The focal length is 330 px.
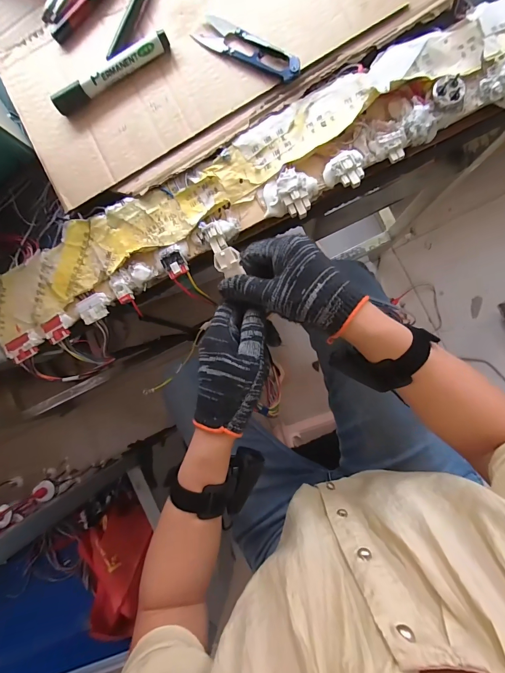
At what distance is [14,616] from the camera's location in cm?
121.0

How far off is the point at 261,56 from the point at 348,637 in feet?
1.569

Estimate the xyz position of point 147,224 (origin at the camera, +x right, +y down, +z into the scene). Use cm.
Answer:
(-10.7, -11.3, 33.9)

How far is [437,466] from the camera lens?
1.507ft

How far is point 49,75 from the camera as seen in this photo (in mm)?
361

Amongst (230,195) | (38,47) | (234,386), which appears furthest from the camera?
(38,47)

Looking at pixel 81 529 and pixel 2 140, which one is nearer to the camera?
pixel 2 140

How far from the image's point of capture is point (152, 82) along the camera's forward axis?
342 millimetres

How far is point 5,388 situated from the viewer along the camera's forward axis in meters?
0.906

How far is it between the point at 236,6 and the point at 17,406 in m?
1.062

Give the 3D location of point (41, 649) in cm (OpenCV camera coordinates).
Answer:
(-82.0, 121.3, 129.6)

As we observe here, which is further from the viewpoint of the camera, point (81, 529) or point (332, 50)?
point (81, 529)

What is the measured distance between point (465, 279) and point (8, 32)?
1138mm

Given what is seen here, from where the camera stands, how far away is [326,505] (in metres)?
0.379

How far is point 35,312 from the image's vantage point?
14.26 inches

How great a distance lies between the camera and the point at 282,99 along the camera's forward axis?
322 mm

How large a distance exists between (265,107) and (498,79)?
0.210 meters

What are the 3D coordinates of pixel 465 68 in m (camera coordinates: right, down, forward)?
(0.194, -0.244, 0.304)

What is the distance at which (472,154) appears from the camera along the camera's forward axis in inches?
18.10

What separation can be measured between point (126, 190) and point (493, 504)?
16.85 inches

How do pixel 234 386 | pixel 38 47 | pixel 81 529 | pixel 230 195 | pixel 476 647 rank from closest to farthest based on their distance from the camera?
1. pixel 476 647
2. pixel 234 386
3. pixel 230 195
4. pixel 38 47
5. pixel 81 529

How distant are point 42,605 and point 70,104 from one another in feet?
5.388
